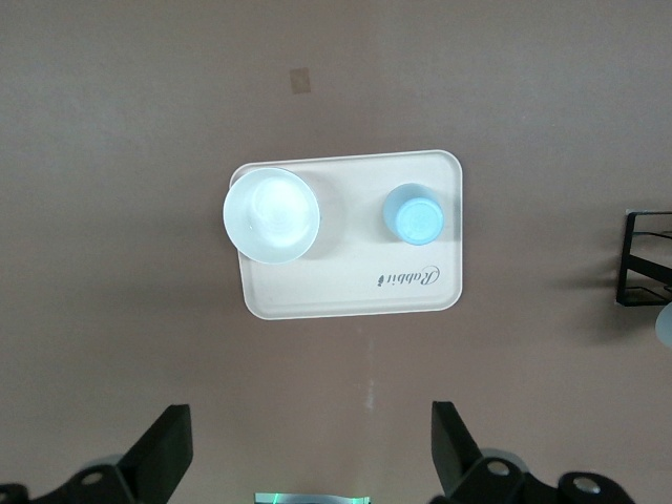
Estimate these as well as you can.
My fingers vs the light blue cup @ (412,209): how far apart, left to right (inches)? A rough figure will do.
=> About 3 in to the right, I think.
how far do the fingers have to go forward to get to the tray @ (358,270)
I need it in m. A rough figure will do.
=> The tray @ (358,270) is 0.41 m ahead.
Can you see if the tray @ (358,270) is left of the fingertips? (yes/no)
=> No
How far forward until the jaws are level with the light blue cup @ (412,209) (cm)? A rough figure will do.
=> 28 cm.
